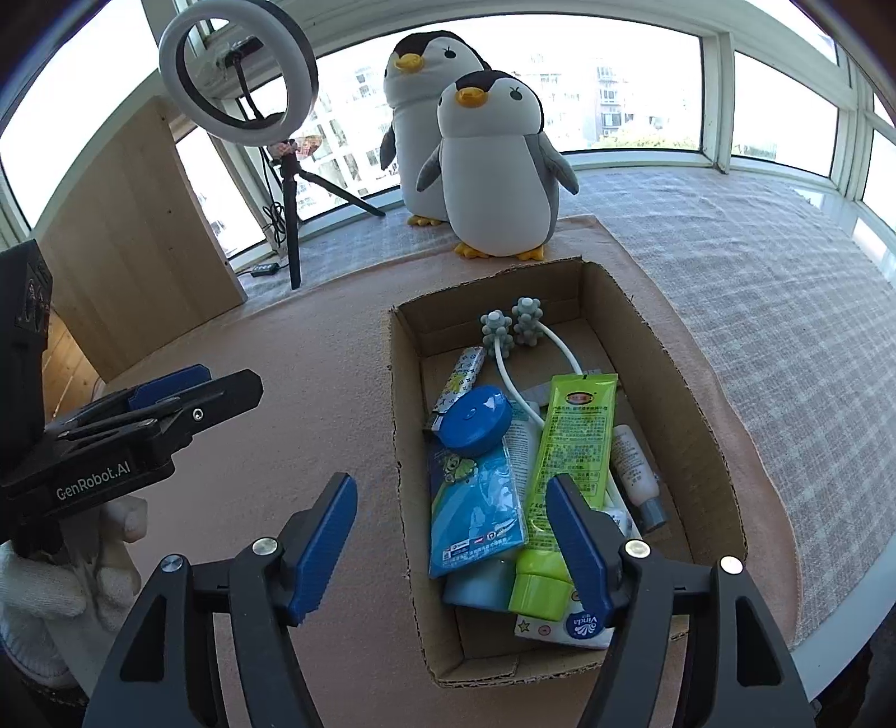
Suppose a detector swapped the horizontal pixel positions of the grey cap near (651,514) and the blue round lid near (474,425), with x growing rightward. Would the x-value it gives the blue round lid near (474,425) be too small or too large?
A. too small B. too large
B
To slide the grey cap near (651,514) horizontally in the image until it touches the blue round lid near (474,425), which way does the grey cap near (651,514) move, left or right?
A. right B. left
B
